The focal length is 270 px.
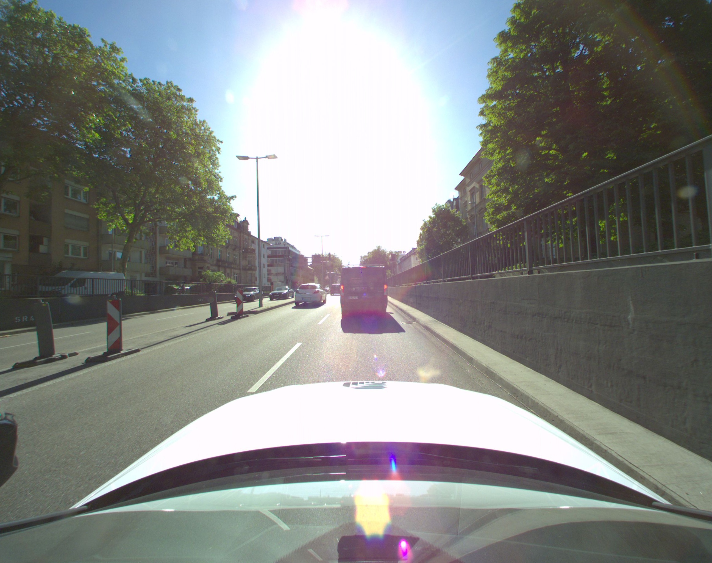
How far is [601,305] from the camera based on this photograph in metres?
2.82

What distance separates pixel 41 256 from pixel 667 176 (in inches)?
1438

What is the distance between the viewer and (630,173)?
9.10ft

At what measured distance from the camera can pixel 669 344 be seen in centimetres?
220

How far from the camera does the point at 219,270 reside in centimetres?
5057

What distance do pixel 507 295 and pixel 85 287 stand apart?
28.7m

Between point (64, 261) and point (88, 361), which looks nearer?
point (88, 361)

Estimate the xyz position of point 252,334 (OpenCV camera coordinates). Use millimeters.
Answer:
(-3162, 1576, 7779)

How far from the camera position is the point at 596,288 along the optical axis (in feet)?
9.36

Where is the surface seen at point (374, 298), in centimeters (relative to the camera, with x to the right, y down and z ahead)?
(55, 76, 1112)

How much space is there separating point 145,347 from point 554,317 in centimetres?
833

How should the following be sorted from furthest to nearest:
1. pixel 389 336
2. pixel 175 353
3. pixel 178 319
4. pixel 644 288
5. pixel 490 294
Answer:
pixel 178 319, pixel 389 336, pixel 175 353, pixel 490 294, pixel 644 288

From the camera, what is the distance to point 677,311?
2134 mm

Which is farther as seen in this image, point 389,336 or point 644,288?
point 389,336

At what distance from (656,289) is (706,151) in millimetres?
1169

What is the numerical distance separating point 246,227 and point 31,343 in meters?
60.4

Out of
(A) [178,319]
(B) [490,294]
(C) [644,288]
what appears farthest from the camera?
(A) [178,319]

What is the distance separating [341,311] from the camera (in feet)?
44.6

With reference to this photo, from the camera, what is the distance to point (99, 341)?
7.71 metres

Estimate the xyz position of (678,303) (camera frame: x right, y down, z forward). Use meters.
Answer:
(2.51, 0.18, 2.11)

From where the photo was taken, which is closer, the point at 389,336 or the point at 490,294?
the point at 490,294

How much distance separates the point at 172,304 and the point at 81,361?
668 inches

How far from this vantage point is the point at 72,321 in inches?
509
